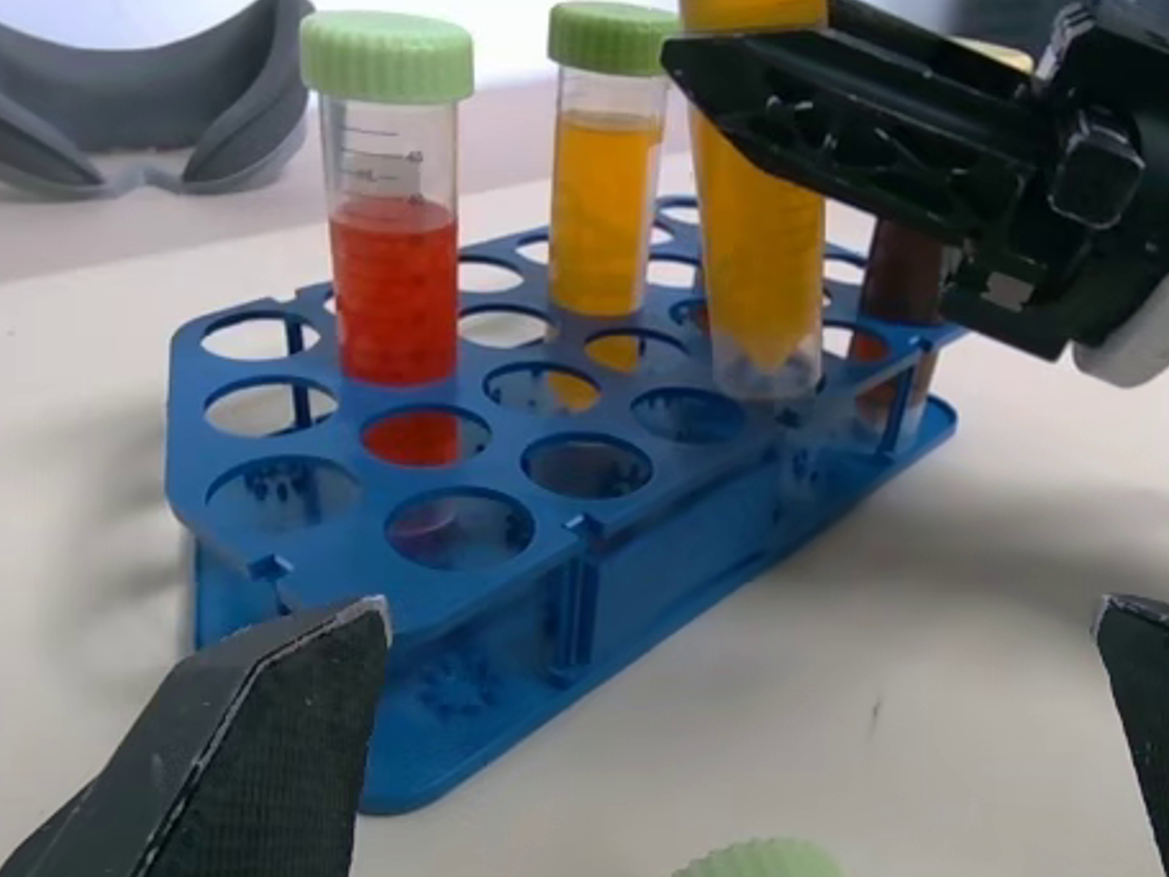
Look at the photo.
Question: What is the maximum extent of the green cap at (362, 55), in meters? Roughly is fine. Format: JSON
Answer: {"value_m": 0.03}

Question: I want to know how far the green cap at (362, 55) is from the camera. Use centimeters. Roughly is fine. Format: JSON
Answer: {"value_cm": 19}

